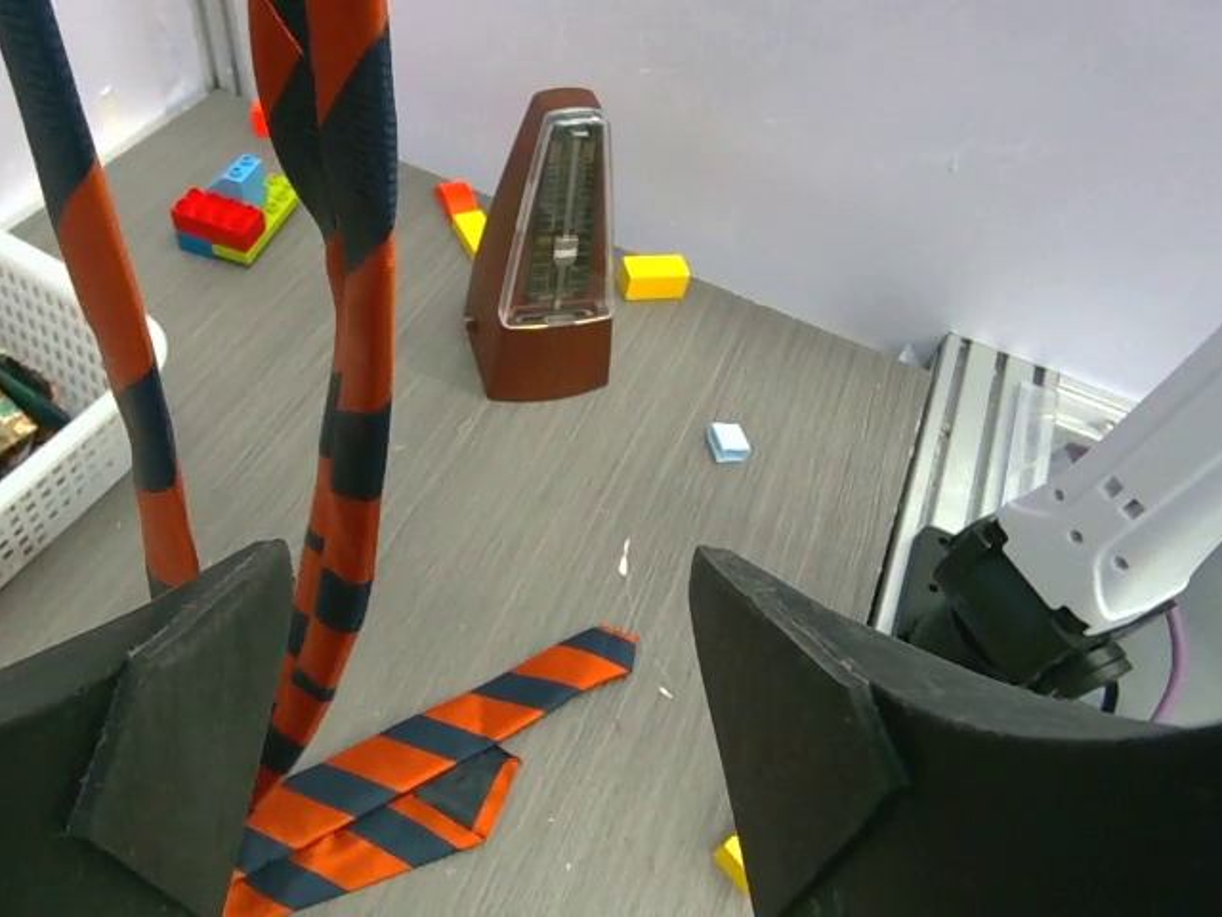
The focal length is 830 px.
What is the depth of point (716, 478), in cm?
57.3
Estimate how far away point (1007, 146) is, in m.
0.564
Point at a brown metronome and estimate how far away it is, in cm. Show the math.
Position in the image: (545, 258)
Edges: (539, 92), (539, 400)
Apparent size = 400 - 92 = 308 px
Real size ~ 20.6 cm
Distance from the camera = focal length * real size / apparent size = 830 * 20.6 / 308 = 55.5 cm
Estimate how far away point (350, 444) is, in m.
0.160
